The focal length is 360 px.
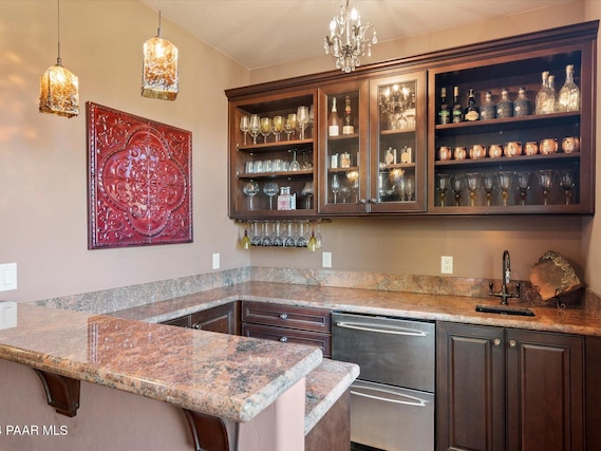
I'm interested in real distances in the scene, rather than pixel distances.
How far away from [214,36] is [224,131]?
0.68 metres

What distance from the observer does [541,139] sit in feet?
7.28

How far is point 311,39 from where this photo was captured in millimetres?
2635

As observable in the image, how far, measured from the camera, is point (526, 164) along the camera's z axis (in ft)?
7.25

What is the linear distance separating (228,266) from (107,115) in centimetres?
142

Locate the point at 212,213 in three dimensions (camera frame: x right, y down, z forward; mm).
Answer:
(-671, -89, 2771)

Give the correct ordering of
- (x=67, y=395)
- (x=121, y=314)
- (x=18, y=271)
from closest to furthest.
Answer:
(x=67, y=395), (x=18, y=271), (x=121, y=314)

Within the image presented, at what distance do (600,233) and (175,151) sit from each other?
2466 millimetres

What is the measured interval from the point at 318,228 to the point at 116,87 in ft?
5.52

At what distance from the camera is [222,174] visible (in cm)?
288

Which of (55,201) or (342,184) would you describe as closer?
(55,201)

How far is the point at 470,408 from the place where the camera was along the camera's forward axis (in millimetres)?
1918

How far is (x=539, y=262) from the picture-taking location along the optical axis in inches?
86.0

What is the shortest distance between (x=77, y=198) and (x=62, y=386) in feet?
3.75

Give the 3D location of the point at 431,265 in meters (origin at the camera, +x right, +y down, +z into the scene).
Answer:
(0.93, 0.28, 2.56)

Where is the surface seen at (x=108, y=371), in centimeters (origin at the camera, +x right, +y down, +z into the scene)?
(-37, 28, 70)

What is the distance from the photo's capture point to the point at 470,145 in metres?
2.41

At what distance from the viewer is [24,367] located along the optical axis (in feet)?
3.61

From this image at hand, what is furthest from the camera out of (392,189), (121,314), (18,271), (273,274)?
(273,274)

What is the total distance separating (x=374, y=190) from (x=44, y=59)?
1.92m

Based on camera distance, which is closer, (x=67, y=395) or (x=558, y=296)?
(x=67, y=395)

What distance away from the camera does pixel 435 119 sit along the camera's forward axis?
2282mm

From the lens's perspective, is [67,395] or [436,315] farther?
[436,315]
